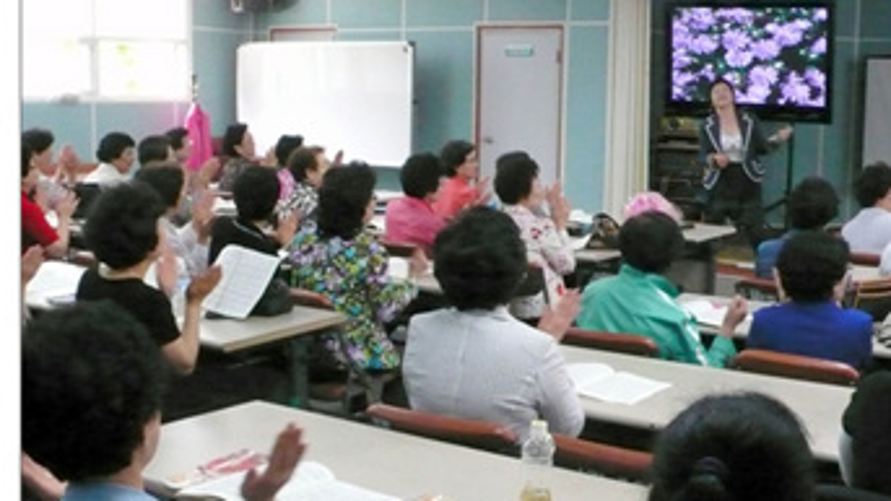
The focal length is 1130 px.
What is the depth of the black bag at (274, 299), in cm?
375.4
